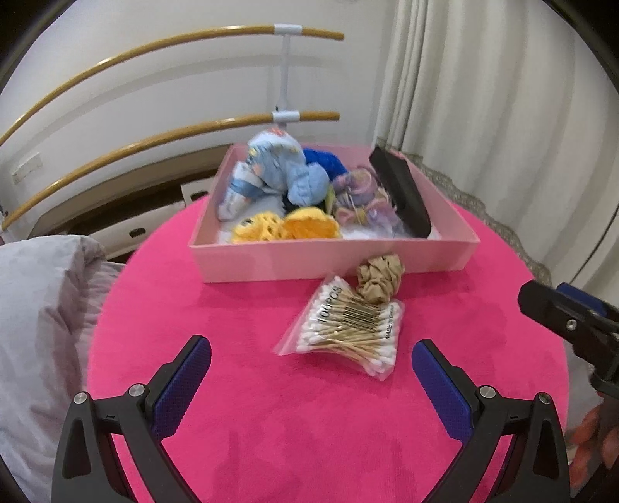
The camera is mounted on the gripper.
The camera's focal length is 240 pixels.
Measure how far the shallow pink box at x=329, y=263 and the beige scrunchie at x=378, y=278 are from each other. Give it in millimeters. 48 mm
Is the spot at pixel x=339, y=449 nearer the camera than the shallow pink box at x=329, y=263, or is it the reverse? the spot at pixel x=339, y=449
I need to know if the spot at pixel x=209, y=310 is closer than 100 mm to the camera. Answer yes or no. no
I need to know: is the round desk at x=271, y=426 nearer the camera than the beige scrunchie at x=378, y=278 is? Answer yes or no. yes
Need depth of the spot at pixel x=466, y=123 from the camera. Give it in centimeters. 82.1 cm
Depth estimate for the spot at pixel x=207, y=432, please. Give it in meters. 0.132 m
